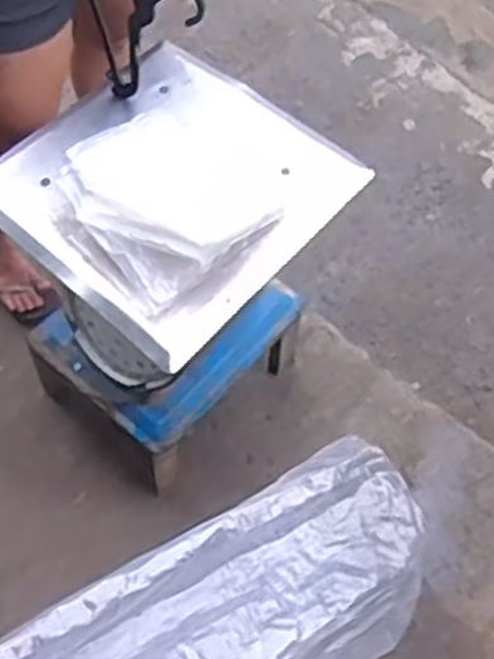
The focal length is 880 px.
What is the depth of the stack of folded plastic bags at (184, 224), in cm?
108.8
